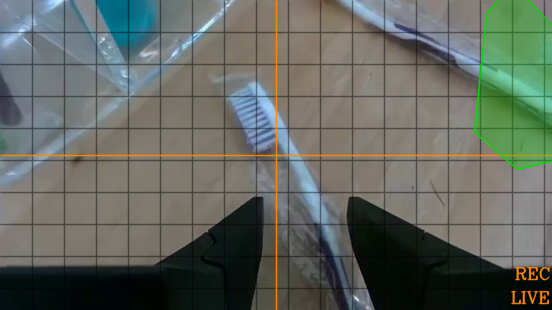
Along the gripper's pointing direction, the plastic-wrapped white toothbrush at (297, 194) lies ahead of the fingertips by 0.7cm.
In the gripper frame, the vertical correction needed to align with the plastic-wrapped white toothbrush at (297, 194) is 0.2cm up.
